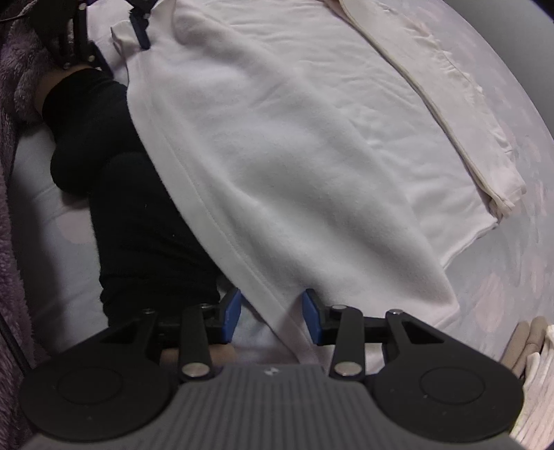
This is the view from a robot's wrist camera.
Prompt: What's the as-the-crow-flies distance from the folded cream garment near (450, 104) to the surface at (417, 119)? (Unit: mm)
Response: about 104 mm

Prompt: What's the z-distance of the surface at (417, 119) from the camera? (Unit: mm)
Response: about 254 mm

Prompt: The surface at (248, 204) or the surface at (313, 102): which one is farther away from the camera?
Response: the surface at (313, 102)

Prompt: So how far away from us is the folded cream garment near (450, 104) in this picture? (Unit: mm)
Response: about 278 mm

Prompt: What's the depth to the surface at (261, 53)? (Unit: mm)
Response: about 202 mm

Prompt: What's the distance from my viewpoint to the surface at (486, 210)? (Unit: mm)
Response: about 245 mm

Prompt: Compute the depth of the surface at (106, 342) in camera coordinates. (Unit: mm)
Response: about 65 mm

